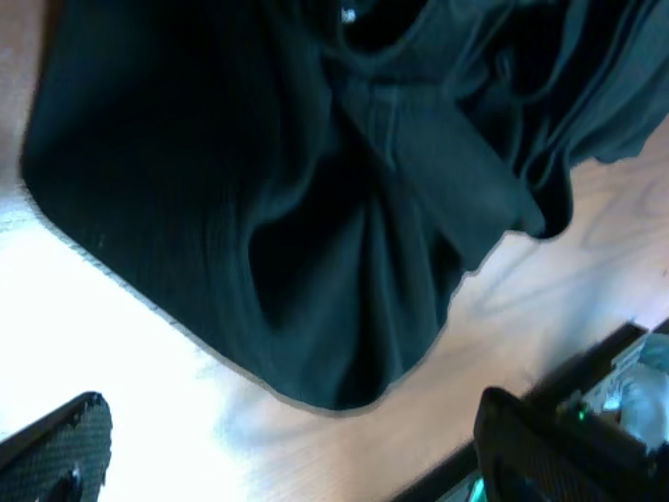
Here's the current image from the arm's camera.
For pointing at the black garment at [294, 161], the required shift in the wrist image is up.
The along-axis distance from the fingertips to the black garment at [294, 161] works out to 5.6 cm.
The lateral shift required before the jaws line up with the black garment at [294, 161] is 0.4 cm right.
